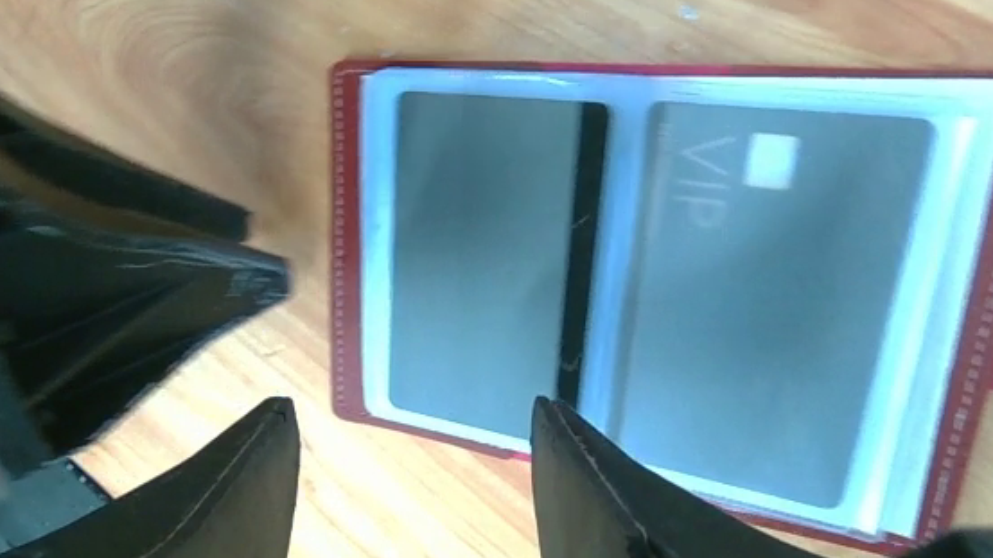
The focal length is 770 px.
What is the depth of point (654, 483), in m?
0.098
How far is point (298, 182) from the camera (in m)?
0.227
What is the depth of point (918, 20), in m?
0.148
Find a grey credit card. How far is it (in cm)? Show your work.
Pixel: (782, 185)
Endpoints: (711, 477), (796, 110)
Span in pixels = sqrt((796 - 711)^2 + (477 - 110)^2) = 377 px
Actual span: about 8.3 cm
Distance = focal length * actual span / span in pixels = 770 * 8.3 / 377 = 17.0 cm
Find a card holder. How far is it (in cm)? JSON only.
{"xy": [692, 248], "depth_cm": 17.0}
